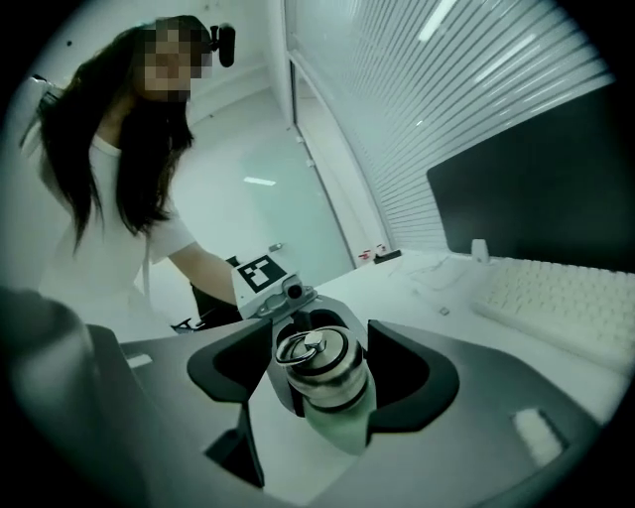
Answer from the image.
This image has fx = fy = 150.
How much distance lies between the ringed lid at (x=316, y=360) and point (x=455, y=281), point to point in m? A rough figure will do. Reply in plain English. ~0.34 m
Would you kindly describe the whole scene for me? This is a wide-angle view over a white desk in a bright room, with a gripper's dark jaws around a metal-lidded container. A person with long dark hair and a white top stands on the left, near a device bearing a black-and-white square marker. On the right are a dark monitor and a white keyboard, with a ribbed or slatted surface behind them.
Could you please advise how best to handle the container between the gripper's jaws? Grip it gently but firmly around its sides and keep it upright, taking care not to snag the ring on its lid.
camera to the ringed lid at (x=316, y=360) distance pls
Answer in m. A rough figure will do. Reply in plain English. I'd say 0.09 m.
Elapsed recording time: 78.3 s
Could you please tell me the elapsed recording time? 78.3 seconds
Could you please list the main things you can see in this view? I can see a person with long dark hair, gripper jaws, a bottle with a metal lid, a white keyboard, a dark monitor and a white desk.
